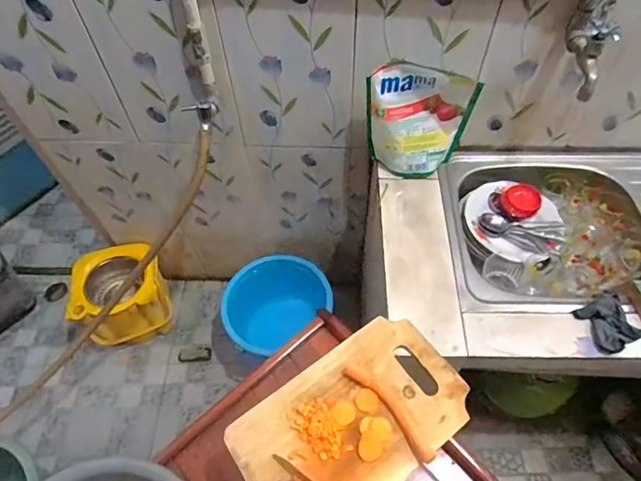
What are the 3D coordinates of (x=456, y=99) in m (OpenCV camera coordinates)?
(0.257, -0.266, 0.830)

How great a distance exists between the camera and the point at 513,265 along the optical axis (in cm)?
89.0

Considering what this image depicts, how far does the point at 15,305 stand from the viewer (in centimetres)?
150.3

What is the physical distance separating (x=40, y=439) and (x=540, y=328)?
141.4cm

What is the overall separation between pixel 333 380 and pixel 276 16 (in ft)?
2.020

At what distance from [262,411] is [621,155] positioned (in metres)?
0.978

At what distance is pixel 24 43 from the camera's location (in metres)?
0.852

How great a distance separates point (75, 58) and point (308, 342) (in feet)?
2.341

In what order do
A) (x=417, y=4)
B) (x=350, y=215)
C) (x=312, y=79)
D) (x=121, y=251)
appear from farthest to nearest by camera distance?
(x=121, y=251)
(x=350, y=215)
(x=312, y=79)
(x=417, y=4)

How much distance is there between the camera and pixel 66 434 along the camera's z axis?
1352mm

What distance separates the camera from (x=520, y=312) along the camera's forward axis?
79.0 cm

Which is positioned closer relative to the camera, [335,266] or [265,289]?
[265,289]

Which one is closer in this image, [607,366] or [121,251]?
[607,366]

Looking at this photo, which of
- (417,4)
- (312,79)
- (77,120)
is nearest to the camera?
(417,4)

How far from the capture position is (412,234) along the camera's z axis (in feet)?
2.885

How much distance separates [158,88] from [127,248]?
0.626 m

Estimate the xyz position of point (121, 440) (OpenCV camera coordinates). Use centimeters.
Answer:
(-59.0, 59.5, 134.0)

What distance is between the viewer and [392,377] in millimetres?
602

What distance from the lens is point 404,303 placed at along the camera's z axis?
811 mm

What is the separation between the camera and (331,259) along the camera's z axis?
1.377m

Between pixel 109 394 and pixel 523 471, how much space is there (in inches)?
49.73

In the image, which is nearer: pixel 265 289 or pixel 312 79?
pixel 312 79

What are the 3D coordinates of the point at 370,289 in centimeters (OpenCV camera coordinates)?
(15.1, 14.8, 133.6)
